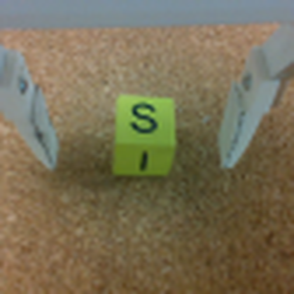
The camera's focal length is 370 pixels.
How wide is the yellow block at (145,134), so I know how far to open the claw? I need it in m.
Best guess: 0.031 metres.
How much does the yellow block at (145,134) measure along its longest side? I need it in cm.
Roughly 4.5 centimetres at its longest.
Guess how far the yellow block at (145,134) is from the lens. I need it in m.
Depth: 0.201 metres.
